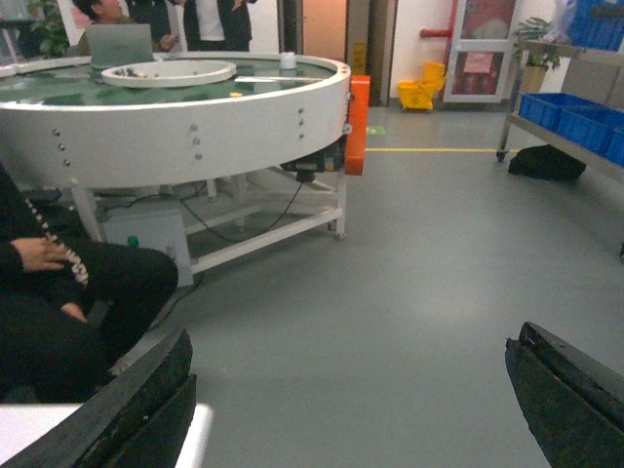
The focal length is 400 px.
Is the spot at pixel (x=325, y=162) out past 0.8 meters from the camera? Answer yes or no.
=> Yes.
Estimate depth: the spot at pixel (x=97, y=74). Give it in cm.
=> 180.9 centimeters.
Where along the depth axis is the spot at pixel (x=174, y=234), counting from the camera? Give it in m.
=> 1.362 meters.
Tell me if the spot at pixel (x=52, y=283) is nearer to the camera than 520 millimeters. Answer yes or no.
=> No.
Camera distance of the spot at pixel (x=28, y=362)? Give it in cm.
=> 76.5 centimeters.
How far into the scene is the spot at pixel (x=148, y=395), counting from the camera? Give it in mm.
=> 77 millimeters.
